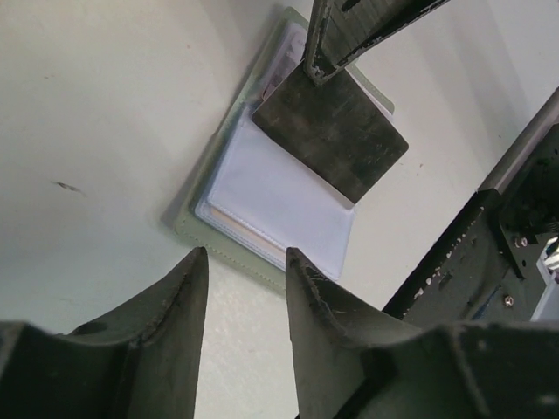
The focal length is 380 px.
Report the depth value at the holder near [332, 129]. approx. 21.3 centimetres
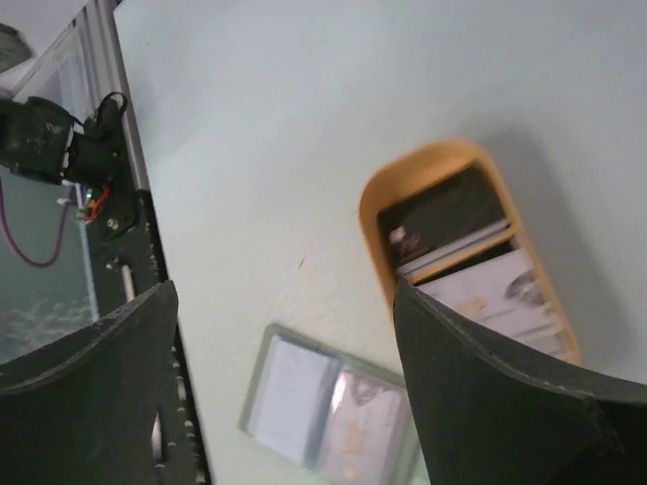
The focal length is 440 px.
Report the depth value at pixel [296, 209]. approx. 42.0 centimetres
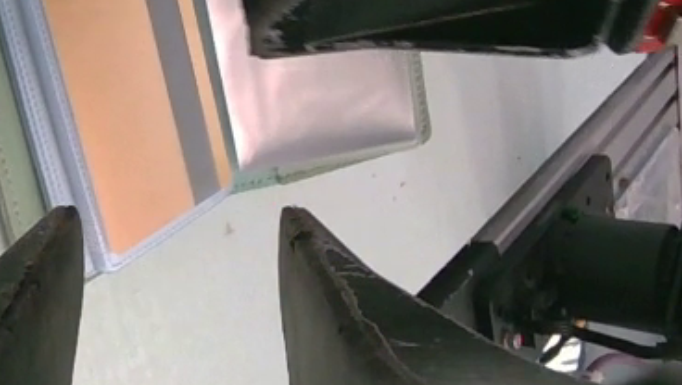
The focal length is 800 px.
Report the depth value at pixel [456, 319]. approx. 42.7 centimetres
